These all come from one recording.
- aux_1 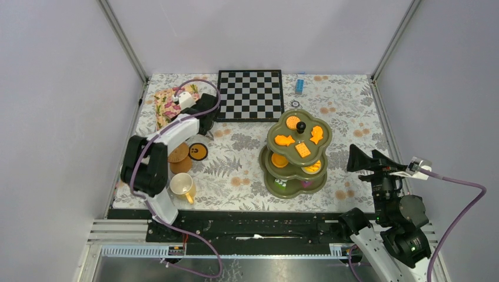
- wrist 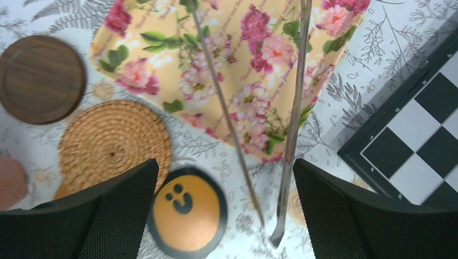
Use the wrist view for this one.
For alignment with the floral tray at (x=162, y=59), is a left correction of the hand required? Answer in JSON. {"result": true}
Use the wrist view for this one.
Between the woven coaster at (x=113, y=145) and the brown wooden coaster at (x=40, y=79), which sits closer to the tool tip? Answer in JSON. {"result": "woven coaster"}
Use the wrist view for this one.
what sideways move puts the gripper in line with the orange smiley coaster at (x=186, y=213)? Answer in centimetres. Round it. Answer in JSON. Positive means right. {"right_cm": -4}
